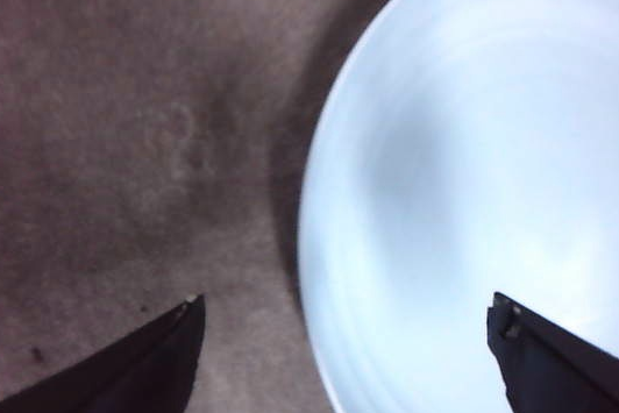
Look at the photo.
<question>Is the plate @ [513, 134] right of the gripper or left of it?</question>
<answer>Right.</answer>
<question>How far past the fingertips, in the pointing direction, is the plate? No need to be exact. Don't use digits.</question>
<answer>Six centimetres.</answer>
